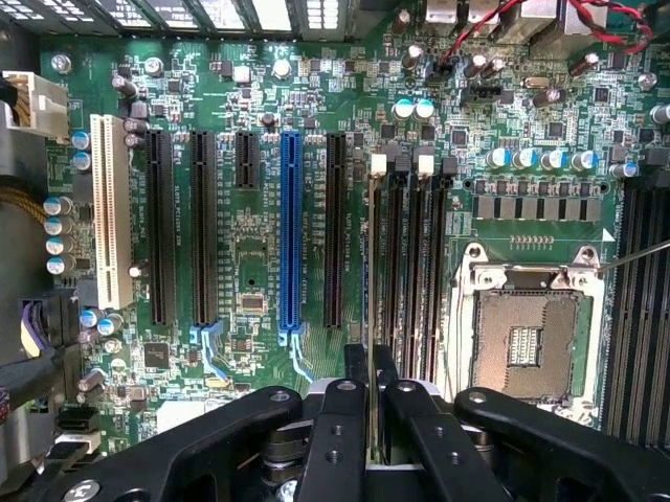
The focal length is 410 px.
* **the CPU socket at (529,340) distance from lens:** 8.0 inches
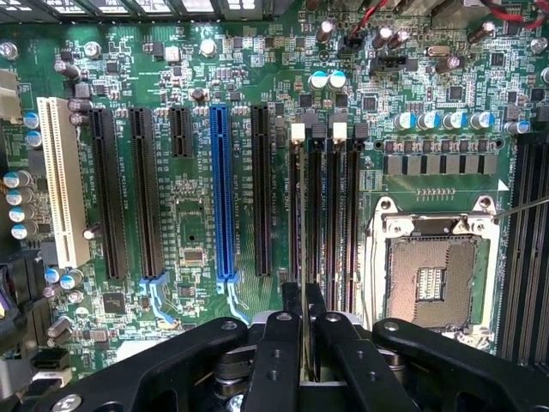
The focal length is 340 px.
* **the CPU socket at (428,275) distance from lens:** 7.6 inches
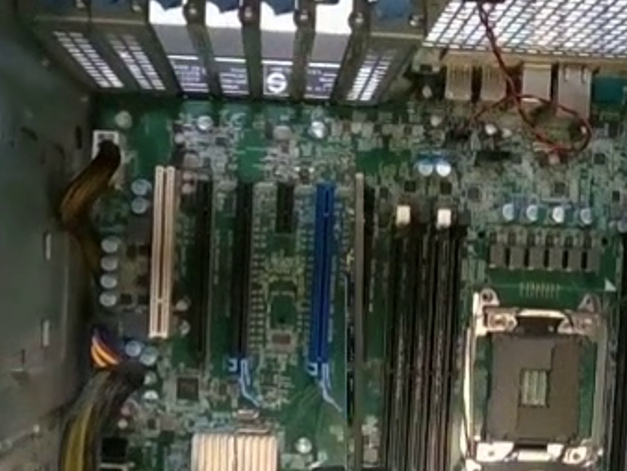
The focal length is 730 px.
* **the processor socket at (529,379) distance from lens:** 15.1 inches
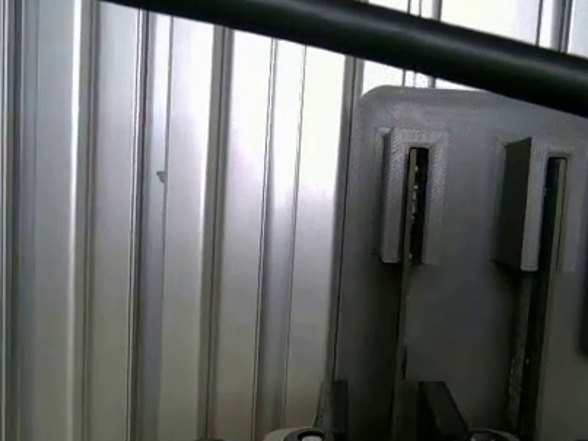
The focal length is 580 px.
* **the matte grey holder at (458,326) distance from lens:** 6.6 inches
